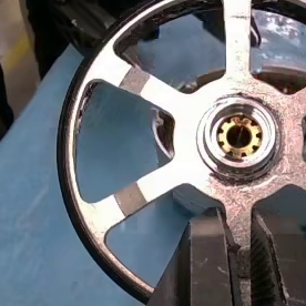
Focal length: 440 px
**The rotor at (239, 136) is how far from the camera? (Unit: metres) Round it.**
The z-distance from the camera to the rotor at (239, 136) is 0.10 metres.

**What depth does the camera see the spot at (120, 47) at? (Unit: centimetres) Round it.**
The spot at (120, 47) has a depth from the camera of 10 centimetres.

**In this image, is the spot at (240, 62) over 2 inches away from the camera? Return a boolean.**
true

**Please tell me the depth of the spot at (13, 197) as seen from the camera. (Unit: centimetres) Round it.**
The spot at (13, 197) is at a depth of 22 centimetres.

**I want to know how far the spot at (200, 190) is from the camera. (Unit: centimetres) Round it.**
The camera sees the spot at (200, 190) at a depth of 10 centimetres.

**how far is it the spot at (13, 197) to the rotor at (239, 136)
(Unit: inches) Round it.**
Taking depth into account, the spot at (13, 197) and the rotor at (239, 136) are 6 inches apart.

